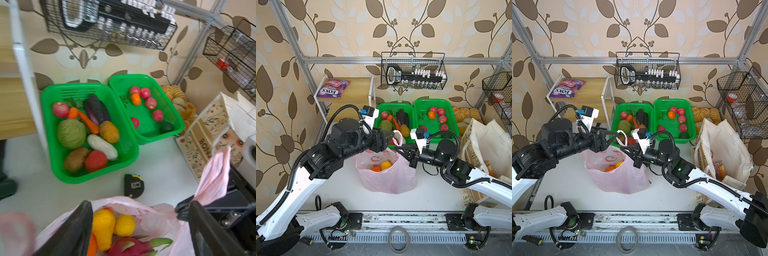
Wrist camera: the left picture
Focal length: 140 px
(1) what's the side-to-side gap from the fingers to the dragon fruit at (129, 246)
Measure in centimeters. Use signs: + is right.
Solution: -2.6
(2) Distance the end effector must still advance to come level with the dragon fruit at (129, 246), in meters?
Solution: 0.126
